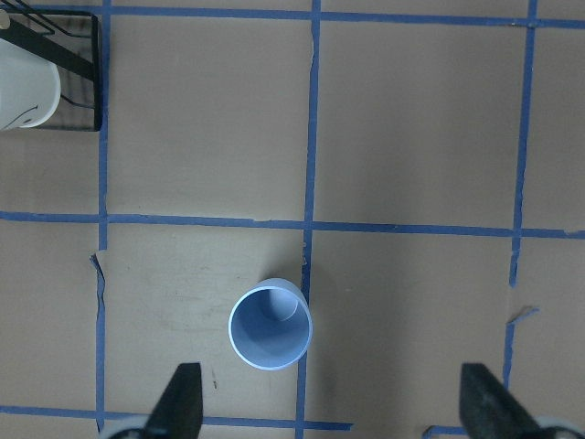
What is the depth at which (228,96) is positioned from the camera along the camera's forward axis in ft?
1.588

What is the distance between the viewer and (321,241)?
49.2cm

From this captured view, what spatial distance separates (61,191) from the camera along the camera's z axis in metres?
0.494

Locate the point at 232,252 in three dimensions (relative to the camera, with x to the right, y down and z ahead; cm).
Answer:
(-7.3, 3.7, 49.5)

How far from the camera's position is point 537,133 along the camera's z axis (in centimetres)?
48.0

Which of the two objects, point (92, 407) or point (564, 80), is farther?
point (92, 407)

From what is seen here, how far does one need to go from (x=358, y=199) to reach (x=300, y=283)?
0.387 feet

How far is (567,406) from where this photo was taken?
497mm

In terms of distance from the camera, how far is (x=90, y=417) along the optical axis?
0.509 meters

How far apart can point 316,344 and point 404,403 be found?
0.125m

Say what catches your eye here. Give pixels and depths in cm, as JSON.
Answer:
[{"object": "cup", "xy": [271, 327], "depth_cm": 48.4}]

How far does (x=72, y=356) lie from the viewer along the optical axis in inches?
19.88

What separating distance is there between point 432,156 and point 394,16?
0.533 feet

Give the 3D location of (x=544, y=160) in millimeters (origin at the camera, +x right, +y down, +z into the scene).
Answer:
(283, -69, 481)

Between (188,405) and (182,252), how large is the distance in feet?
1.248

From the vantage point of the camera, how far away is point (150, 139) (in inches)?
19.24
